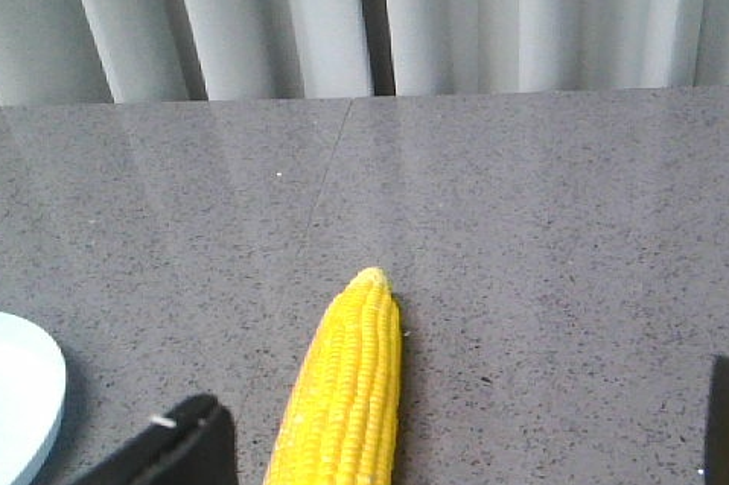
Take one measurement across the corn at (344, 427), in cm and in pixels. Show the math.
True size ≈ 5.0 cm
Opposite edges: (283, 415), (396, 438)
Size in the image = √((396 − 283)² + (438 − 415)²) = 115 px
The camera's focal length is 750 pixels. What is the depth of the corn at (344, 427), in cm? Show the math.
Distance = focal length × true size / size in the image = 750 × 5.0 / 115 = 32.6 cm
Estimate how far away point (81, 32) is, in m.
0.695
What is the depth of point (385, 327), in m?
0.375
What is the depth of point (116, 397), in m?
0.391
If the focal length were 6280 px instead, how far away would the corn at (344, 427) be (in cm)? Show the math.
Distance = focal length × true size / size in the image = 6280 × 5.0 / 115 = 273.0 cm
